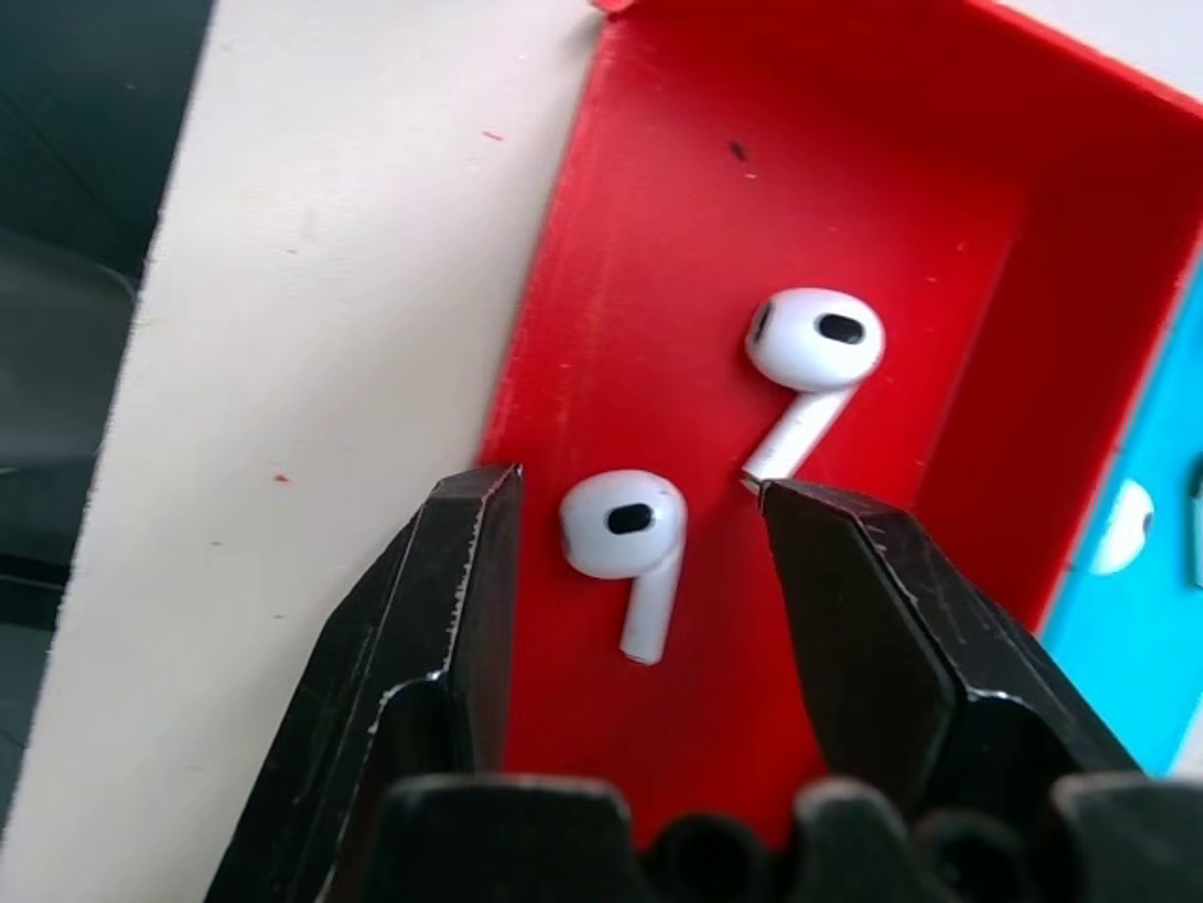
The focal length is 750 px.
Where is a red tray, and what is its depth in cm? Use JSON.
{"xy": [942, 245], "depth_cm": 11.0}
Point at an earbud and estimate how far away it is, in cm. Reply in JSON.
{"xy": [628, 533], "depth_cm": 9.7}
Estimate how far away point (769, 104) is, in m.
0.101
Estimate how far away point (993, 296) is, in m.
0.113
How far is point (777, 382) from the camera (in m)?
0.109
